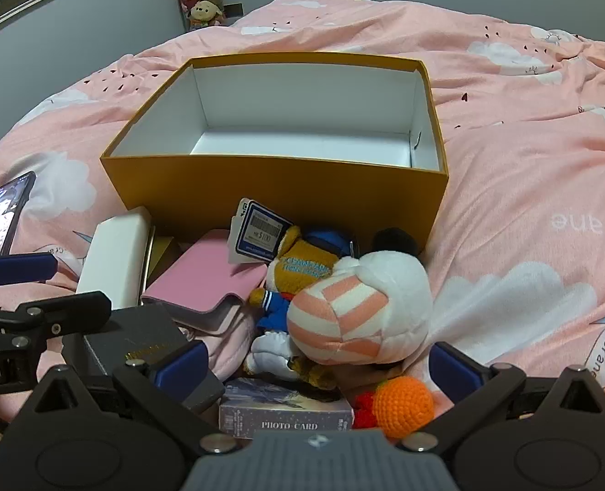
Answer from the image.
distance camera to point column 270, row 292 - 9.7 inches.
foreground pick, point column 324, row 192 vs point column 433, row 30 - Point column 324, row 192.
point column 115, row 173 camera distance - 11.1 inches.
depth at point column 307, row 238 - 10.8 inches.
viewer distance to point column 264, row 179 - 10.4 inches.
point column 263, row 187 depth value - 10.6 inches.
